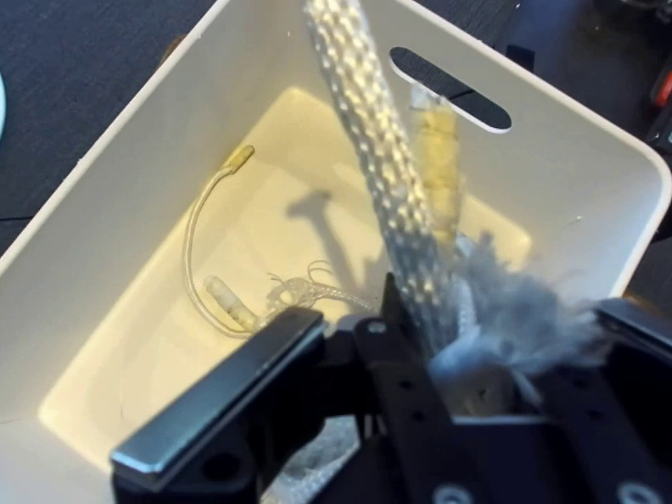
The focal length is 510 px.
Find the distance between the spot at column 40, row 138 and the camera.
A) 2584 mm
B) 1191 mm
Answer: B)
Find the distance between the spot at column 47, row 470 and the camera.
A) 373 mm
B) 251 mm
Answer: A)
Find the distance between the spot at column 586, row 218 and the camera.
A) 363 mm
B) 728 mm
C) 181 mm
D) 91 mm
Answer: A)
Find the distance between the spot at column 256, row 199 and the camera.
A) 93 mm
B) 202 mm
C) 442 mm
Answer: C)
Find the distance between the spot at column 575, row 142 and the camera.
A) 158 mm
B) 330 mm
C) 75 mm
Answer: B)
